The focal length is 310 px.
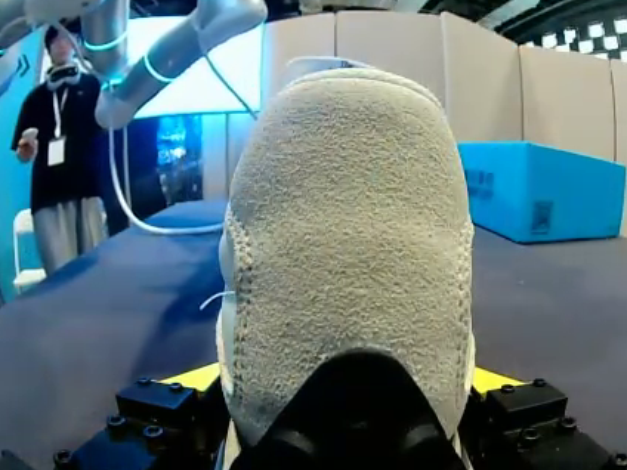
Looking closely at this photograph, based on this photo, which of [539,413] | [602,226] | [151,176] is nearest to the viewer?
[539,413]

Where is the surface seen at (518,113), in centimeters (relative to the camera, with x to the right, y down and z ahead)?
(146.5, -92.7, 179.2)

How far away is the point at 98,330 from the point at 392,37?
2036mm

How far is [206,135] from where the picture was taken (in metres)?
1.955

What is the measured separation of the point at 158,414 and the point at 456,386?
8.0cm

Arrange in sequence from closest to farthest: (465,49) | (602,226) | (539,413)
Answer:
(539,413) < (602,226) < (465,49)

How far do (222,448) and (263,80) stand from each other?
2.056 metres

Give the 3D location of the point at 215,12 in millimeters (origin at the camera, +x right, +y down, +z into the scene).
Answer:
(-163, -351, 382)

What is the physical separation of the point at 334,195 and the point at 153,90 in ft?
2.005

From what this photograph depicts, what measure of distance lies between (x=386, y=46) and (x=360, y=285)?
201.0 centimetres

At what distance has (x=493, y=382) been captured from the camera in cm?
8.4

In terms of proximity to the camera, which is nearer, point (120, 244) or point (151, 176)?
point (120, 244)

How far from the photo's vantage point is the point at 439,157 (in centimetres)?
8.1

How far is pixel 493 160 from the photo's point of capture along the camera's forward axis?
16.19 inches

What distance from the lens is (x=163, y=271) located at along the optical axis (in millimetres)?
311

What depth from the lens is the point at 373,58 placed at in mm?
1676

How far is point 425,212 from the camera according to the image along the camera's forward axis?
0.252 feet

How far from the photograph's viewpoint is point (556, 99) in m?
1.561

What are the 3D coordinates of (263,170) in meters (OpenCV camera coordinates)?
(-0.013, -0.017, 0.081)

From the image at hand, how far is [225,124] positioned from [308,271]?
1982 millimetres

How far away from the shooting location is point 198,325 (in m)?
0.201

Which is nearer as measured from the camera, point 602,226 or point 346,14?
point 602,226

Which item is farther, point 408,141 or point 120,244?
point 120,244
